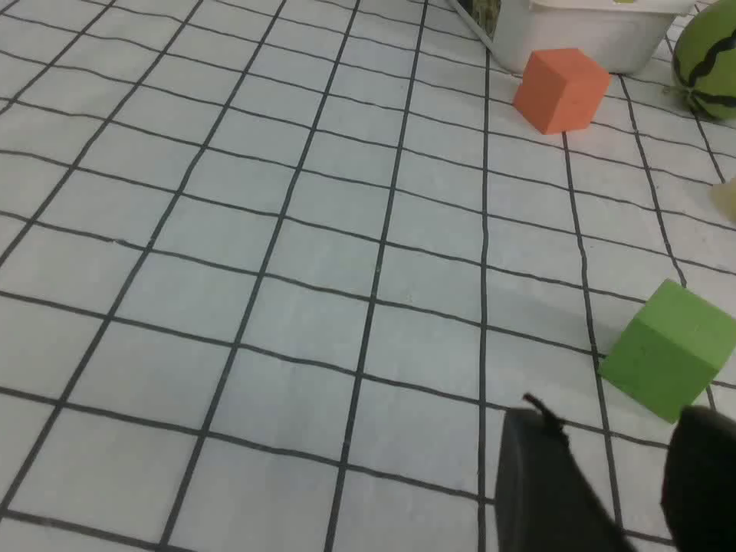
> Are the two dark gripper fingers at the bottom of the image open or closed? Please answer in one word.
Open
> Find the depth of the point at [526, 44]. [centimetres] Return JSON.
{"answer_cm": 45}
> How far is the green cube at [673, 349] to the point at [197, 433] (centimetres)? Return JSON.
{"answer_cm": 17}
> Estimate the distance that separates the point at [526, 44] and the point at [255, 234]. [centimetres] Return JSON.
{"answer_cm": 24}
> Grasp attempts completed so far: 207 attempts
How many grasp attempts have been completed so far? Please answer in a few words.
207 attempts
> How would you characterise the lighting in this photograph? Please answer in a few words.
Fairly dim but even
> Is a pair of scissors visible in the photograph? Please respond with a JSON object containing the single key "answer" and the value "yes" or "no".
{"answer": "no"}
